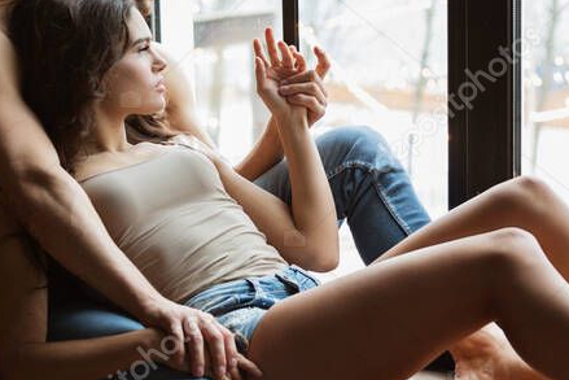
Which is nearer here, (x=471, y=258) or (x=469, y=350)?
(x=471, y=258)

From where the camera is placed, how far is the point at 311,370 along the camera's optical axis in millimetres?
2118

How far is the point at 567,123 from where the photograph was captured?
2.43 meters

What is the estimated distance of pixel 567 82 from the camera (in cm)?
241

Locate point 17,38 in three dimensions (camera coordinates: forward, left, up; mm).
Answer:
(2388, 438, 250)

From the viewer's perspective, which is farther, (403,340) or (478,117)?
(478,117)

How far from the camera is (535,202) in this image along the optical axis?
2.19 meters

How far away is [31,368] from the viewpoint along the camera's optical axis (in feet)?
7.25

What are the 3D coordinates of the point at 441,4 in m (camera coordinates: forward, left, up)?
(2.50, -0.28, 0.33)

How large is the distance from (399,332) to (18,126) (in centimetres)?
69

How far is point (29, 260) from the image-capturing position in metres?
2.24

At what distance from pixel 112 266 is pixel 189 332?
16cm

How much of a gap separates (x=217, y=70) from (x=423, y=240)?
0.71m

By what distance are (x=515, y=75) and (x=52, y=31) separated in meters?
0.79

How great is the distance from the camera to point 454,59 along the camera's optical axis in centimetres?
250

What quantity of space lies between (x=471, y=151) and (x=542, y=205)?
35 centimetres

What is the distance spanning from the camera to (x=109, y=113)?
234 centimetres

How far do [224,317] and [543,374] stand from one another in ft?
1.66

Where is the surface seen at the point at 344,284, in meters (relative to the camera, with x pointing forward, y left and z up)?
(2.10, -0.09, -0.14)

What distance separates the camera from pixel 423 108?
8.44 ft
